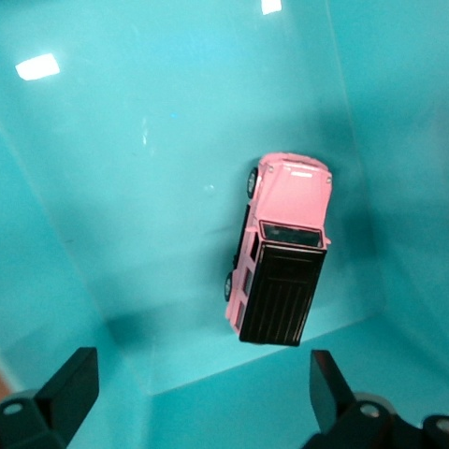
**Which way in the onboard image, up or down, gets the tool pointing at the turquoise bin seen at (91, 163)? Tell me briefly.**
Up from the camera's view.

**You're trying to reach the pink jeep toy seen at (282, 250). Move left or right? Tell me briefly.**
The pink jeep toy seen at (282, 250)? right.

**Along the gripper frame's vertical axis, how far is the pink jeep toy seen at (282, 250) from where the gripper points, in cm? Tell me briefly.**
Around 3.8 centimeters up, I think.

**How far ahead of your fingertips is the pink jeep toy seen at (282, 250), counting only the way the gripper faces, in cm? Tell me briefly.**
About 6.3 centimeters.

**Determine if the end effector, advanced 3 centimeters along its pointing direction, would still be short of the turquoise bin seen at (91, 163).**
yes

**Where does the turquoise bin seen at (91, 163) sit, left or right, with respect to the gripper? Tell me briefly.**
That's left.

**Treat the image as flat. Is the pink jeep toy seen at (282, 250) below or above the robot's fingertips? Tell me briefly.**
In the image, the pink jeep toy seen at (282, 250) is above the robot's fingertips.

